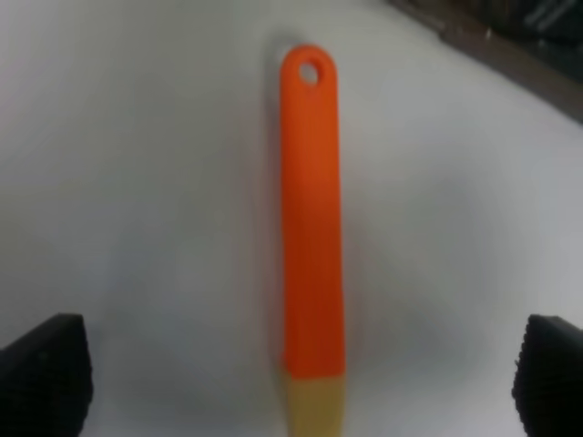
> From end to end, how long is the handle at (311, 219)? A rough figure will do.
8 cm.
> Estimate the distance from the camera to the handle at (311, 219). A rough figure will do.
13 cm.
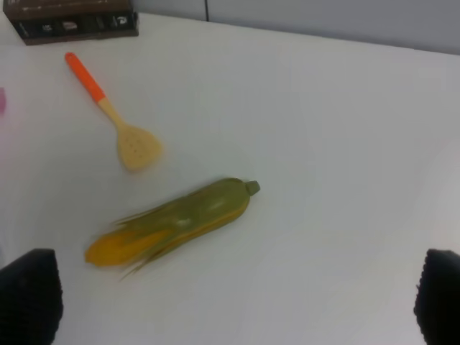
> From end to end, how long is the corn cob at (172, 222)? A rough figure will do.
20 cm.
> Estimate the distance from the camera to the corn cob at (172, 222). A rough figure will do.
47 cm.
